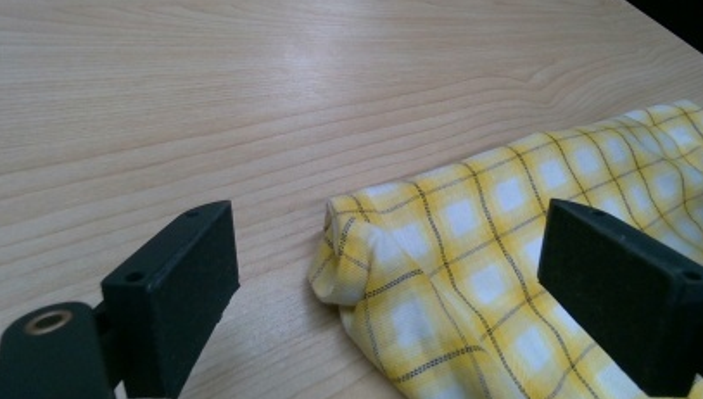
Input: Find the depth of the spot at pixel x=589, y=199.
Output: 0.188 metres.
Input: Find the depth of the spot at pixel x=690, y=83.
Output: 0.388 metres.
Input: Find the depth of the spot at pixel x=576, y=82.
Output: 0.314 metres.
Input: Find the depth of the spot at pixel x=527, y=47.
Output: 0.327 metres.
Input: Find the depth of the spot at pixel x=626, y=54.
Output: 0.385 metres.
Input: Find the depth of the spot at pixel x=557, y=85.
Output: 0.300 metres.
